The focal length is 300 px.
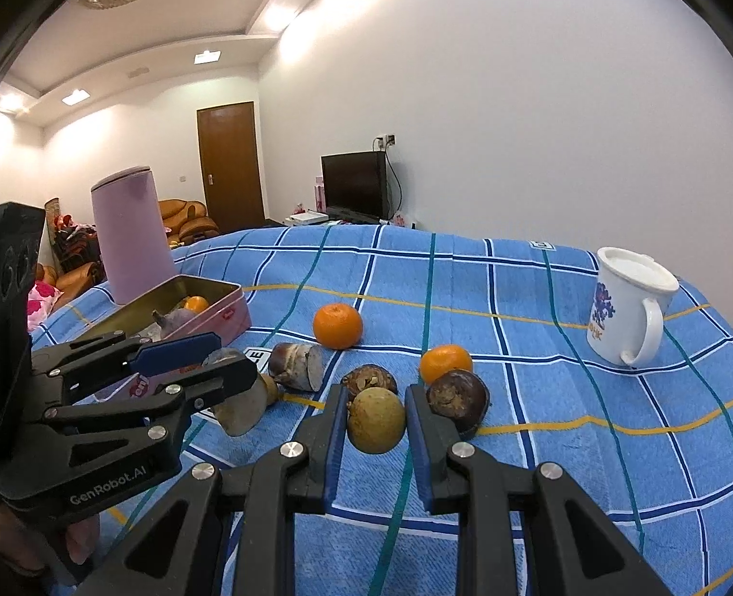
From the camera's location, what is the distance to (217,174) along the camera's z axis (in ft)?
11.995

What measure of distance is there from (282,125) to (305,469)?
3754mm

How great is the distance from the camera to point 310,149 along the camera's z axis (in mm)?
2613

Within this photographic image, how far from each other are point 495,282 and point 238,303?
0.962 ft

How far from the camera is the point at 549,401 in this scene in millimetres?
180

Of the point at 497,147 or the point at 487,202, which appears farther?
the point at 487,202

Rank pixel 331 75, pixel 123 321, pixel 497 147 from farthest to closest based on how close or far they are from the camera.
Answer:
1. pixel 331 75
2. pixel 497 147
3. pixel 123 321

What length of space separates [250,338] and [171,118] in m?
4.569

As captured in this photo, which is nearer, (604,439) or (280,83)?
(604,439)

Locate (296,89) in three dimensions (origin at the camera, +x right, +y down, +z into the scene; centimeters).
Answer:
(-74.8, -221.4, 250.0)

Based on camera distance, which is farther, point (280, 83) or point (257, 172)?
point (257, 172)

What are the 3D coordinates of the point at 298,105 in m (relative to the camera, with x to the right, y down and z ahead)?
(-0.719, -2.026, 2.561)

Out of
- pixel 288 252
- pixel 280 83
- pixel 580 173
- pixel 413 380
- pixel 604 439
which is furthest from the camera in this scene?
pixel 280 83

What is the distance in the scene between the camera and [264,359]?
258mm

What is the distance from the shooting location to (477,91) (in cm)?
109.3

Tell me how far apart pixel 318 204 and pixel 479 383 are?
256.1 centimetres

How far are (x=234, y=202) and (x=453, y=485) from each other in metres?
4.633

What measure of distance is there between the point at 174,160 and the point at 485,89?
158.92 inches

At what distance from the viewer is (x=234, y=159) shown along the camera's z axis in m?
3.713

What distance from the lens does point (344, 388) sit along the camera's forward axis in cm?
11.4

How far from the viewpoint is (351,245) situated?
1.326ft

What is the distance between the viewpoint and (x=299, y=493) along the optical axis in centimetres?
6.3

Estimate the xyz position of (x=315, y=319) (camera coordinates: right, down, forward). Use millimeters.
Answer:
(-47, 20, 273)
